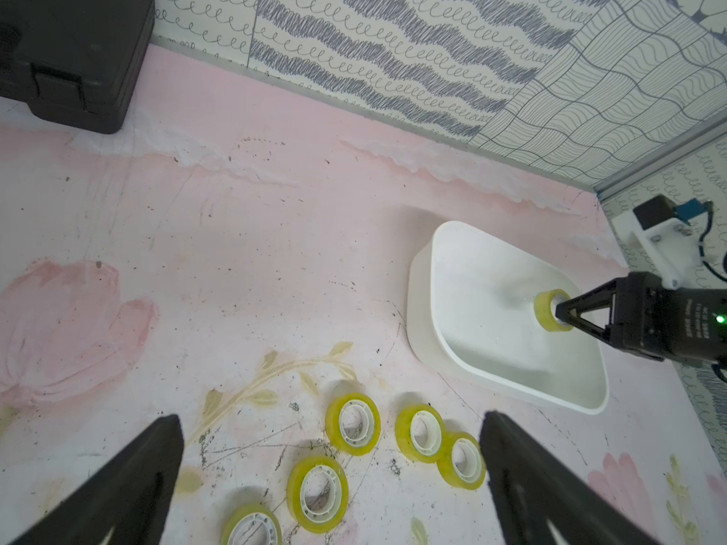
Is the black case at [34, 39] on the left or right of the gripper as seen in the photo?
left

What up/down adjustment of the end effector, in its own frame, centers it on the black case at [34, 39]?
up 11.6 cm

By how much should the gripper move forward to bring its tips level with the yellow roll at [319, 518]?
~7.4 cm

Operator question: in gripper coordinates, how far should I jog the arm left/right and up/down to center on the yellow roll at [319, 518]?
left 0.9 cm, down 20.0 cm

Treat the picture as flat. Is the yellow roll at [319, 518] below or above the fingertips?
below

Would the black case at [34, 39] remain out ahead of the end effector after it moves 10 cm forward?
yes

